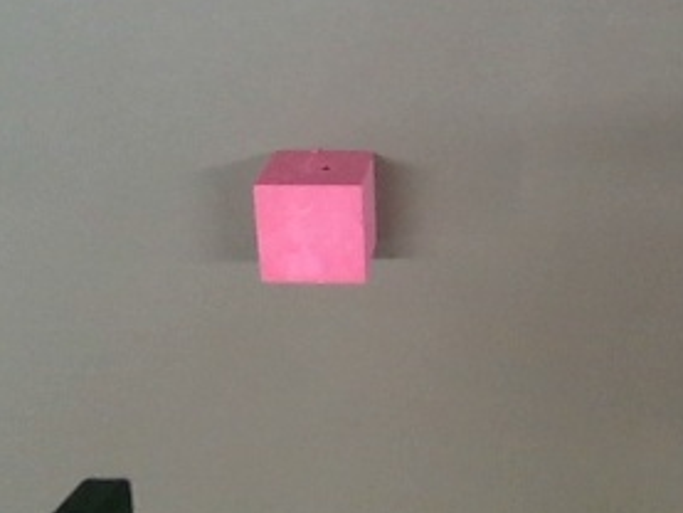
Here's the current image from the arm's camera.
> How much jaw opening does the red-pink cube require?
Around 6.4 centimetres.
